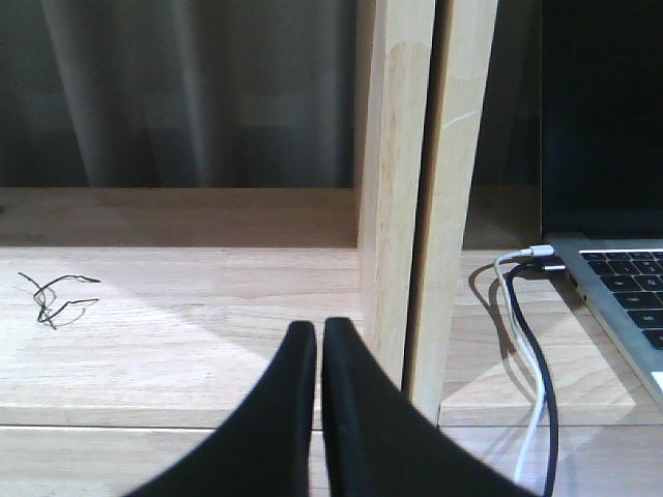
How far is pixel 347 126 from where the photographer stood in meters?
0.617

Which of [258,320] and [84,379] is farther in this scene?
[258,320]

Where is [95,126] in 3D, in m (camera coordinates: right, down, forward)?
(-0.263, -0.118, 0.606)

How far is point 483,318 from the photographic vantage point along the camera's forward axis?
14.41 inches

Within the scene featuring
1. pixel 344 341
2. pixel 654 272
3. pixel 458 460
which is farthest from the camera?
pixel 654 272

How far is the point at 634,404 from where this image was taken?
297mm

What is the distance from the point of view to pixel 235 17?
564 mm

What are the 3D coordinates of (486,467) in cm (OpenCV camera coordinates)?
(2.1, 3.0, 6.4)

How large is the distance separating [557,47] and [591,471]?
32.3 cm

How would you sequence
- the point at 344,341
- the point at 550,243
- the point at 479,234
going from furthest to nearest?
the point at 479,234 → the point at 550,243 → the point at 344,341

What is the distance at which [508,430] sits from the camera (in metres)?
0.305

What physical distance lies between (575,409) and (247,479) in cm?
29.6

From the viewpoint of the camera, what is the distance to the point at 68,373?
1.057ft

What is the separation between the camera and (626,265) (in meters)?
0.397

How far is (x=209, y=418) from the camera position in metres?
0.301

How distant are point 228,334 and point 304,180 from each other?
0.339 m

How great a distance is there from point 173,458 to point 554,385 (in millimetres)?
237

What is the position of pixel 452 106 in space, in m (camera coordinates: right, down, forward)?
(0.055, -0.050, 0.213)

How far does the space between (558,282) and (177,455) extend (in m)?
0.303

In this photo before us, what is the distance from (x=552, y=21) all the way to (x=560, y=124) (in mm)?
85

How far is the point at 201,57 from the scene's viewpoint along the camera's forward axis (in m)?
0.579

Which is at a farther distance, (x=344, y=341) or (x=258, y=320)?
(x=258, y=320)
